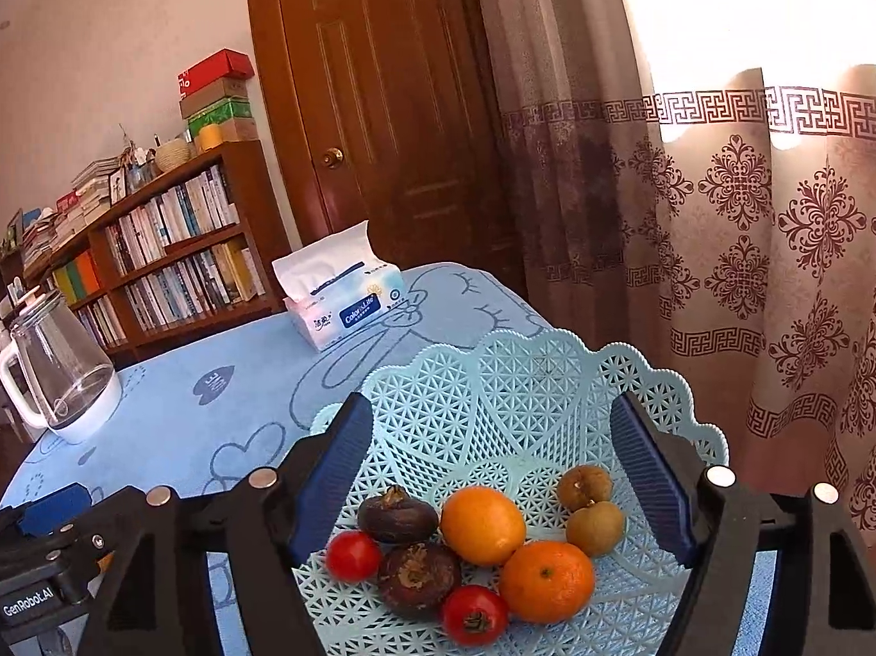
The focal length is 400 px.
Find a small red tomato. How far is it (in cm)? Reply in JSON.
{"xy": [472, 610], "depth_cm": 11.7}
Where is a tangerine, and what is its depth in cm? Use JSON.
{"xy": [483, 526], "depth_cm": 15.1}
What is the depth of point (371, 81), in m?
1.131
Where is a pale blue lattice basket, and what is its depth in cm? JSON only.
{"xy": [515, 410], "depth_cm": 24.0}
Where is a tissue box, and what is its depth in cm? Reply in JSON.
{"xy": [351, 300], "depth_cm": 40.7}
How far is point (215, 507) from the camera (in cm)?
6.1
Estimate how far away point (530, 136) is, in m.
0.888
